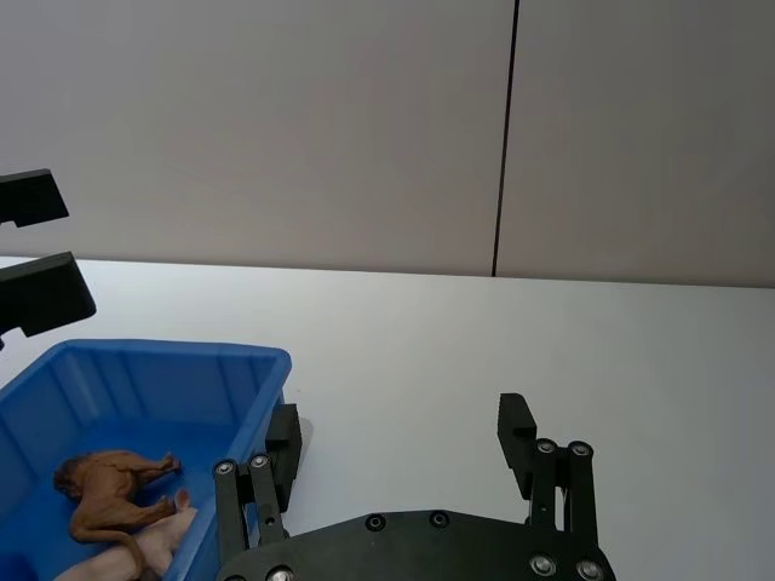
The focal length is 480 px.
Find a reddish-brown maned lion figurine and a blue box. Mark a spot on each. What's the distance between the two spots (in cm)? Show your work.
Reddish-brown maned lion figurine: at (103, 481), depth ≈ 28.3 cm
Blue box: at (197, 402), depth ≈ 35.5 cm
Gap across the image ≈ 4.2 cm
Depth gap = 35.5 − 28.3 = 7.2 cm
Total distance = √(gap across the image² + depth gap²) = √(4.2² + 7.2²) = 8.3 cm
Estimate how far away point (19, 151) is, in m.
0.56
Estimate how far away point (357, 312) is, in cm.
50.0
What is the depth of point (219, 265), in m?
0.61
